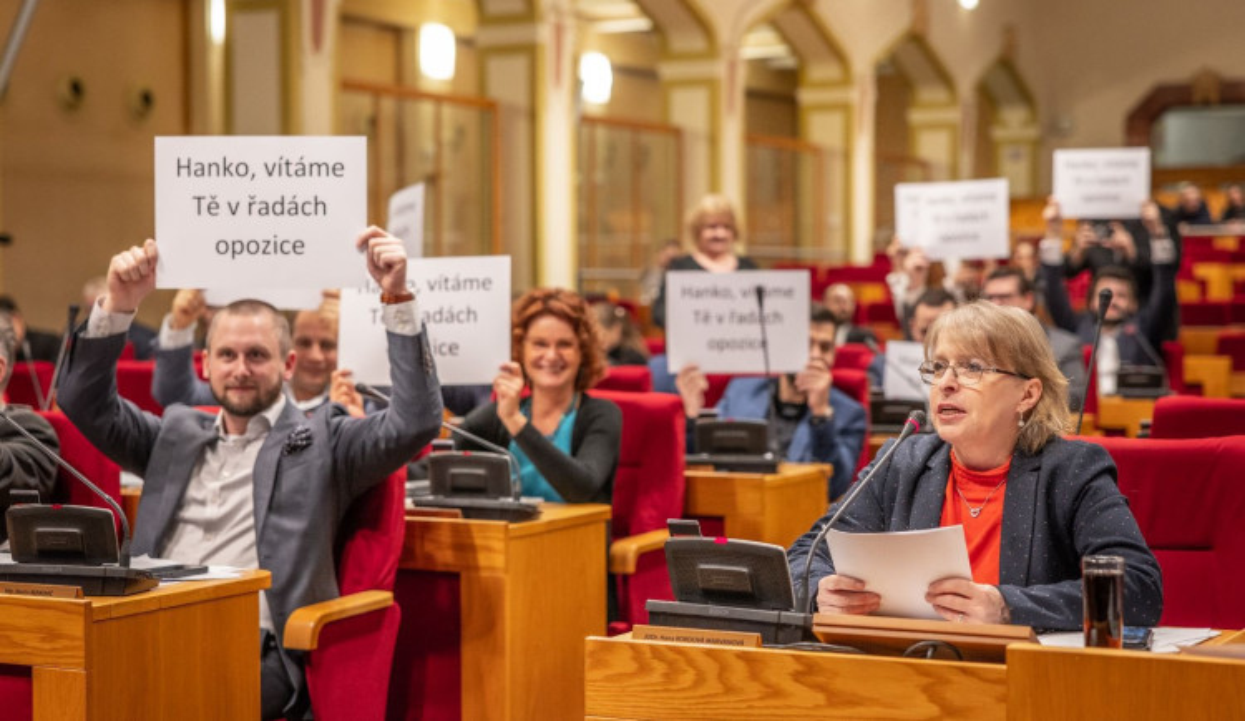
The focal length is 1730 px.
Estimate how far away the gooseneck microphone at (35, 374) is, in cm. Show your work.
Edges: (21, 340), (44, 410)
Real size across the view ≈ 27.8 cm
Size in pixels = √((44 - 21)² + (410 - 340)²) = 74 px
Depth = focal length · real size / size in pixels = 1730 · 27.8 / 74 = 649.9 cm
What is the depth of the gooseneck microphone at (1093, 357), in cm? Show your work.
Edges: (1105, 288), (1080, 433)
Real size across the view ≈ 28.4 cm
Size in pixels = √((1105 - 1080)² + (433 - 288)²) = 147 px
Depth = focal length · real size / size in pixels = 1730 · 28.4 / 147 = 334.2 cm
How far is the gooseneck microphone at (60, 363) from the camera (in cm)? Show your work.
Edges: (75, 305), (47, 410)
Real size across the view ≈ 28.4 cm
Size in pixels = √((75 - 47)² + (410 - 305)²) = 109 px
Depth = focal length · real size / size in pixels = 1730 · 28.4 / 109 = 450.8 cm
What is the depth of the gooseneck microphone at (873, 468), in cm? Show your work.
Edges: (917, 410), (797, 610)
Real size across the view ≈ 38.0 cm
Size in pixels = √((917 - 797)² + (610 - 410)²) = 233 px
Depth = focal length · real size / size in pixels = 1730 · 38.0 / 233 = 282.1 cm
